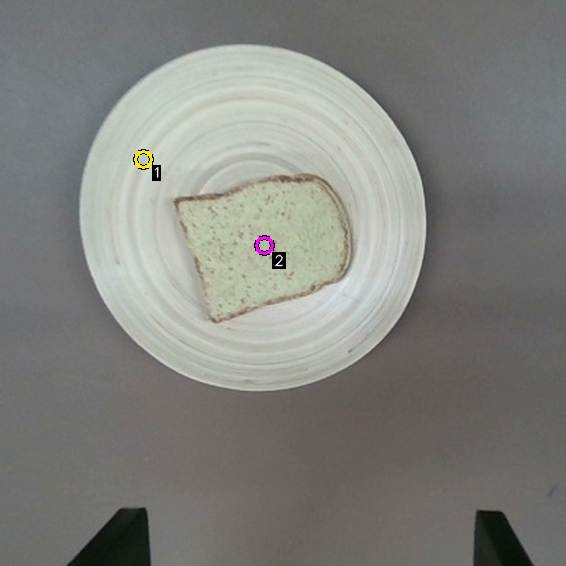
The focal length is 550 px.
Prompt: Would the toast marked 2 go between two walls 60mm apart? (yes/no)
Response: no

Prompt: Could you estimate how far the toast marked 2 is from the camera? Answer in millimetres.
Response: ~506mm

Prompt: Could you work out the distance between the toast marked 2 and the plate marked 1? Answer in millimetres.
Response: ~127mm

